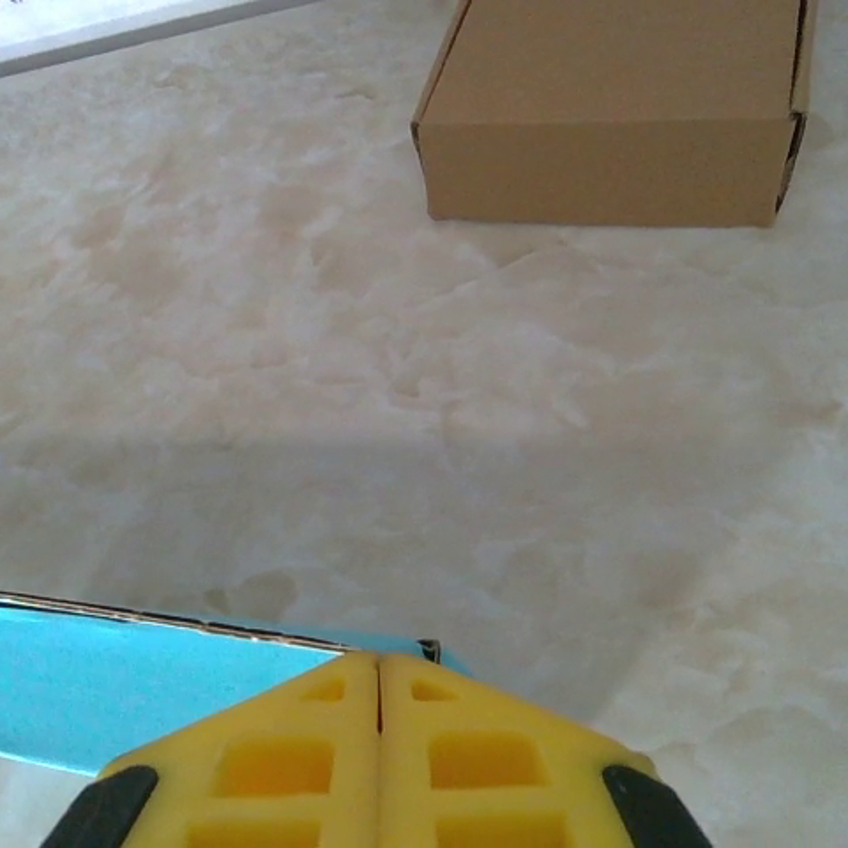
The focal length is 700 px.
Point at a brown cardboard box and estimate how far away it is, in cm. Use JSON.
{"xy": [640, 113], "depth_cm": 26.5}
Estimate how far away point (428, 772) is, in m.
0.064
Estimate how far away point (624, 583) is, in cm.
23.3
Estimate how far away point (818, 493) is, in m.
0.228
